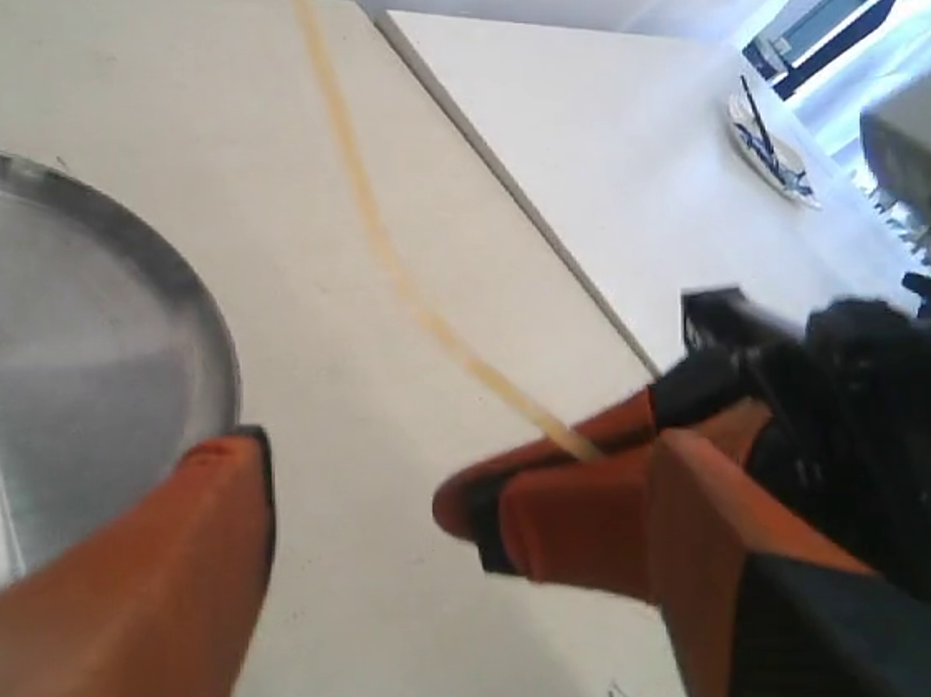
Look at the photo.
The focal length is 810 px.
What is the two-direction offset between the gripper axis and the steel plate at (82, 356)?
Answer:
left: 7.8 in, then down: 4.8 in
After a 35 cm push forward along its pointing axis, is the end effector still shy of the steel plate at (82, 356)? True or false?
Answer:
false
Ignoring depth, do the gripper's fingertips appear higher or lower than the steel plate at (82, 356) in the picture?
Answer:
lower
